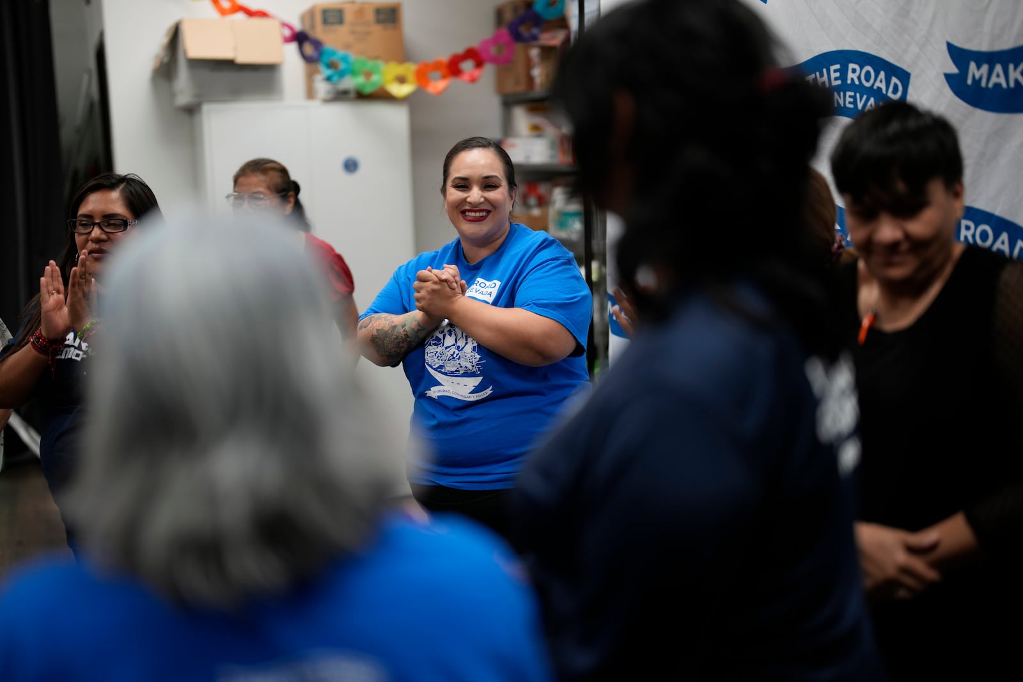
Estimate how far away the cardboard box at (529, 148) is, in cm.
502.3
